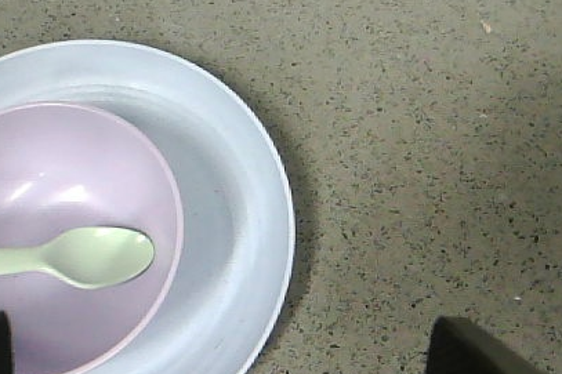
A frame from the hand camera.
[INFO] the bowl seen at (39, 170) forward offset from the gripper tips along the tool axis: 0.24 m
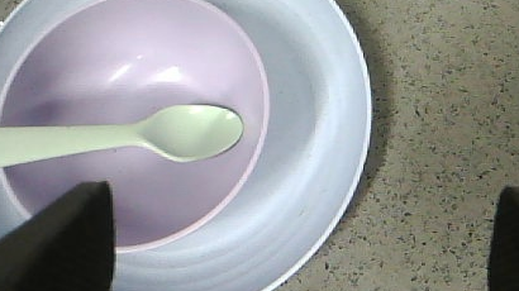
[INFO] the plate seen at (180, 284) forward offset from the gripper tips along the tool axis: 0.15 m
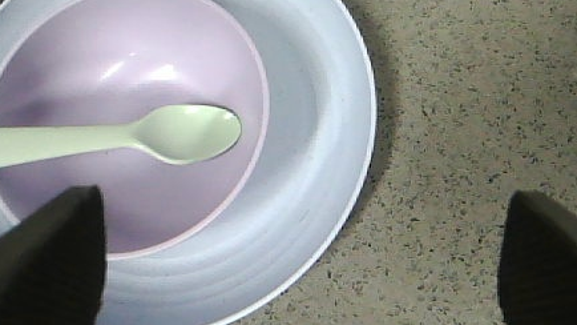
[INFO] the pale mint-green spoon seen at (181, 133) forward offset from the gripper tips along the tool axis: 0.20 m
